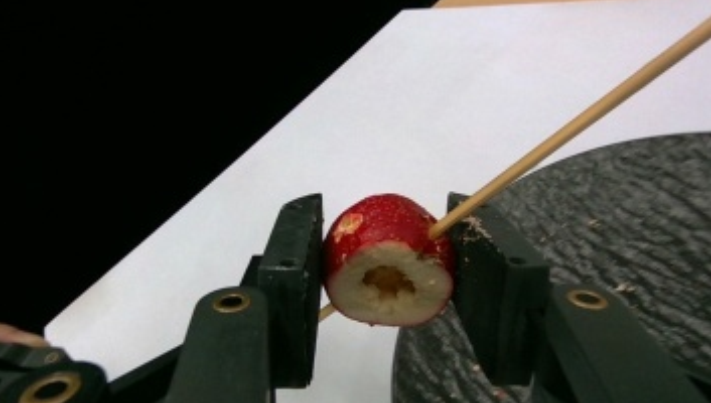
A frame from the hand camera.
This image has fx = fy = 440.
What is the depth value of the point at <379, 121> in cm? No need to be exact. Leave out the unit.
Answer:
38
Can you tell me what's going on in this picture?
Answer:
A dark gripper is holding a cut red fruit or vegetable with a thin stick poked through it, above a white surface and a dark, textured round object.
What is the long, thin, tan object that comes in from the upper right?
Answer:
It looks like a wooden skewer or stick.
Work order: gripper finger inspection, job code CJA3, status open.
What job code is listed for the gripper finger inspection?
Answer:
The job code is CJA3.
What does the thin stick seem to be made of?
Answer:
Wood or bamboo
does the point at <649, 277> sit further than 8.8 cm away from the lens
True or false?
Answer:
True
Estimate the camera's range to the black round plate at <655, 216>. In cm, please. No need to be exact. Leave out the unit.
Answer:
19
